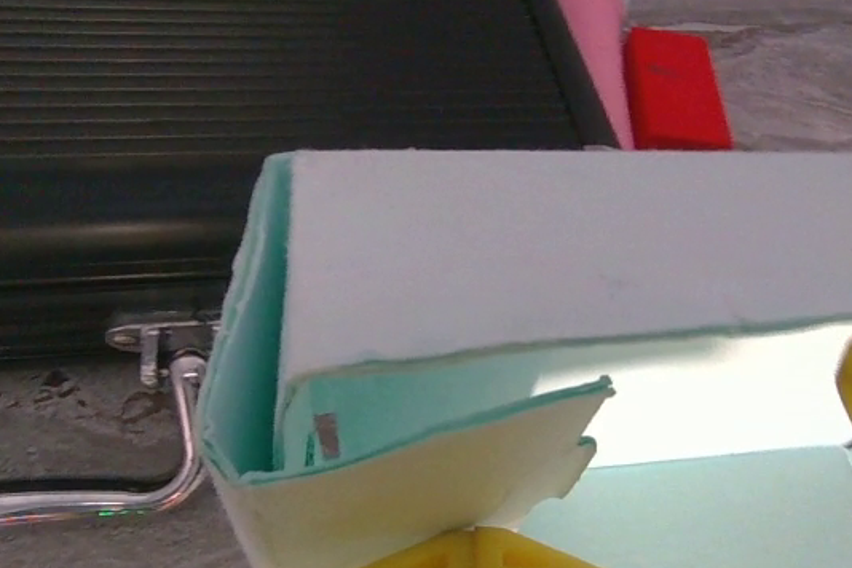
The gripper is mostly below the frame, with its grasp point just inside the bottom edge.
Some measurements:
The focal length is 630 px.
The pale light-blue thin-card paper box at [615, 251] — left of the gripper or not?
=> Nope.
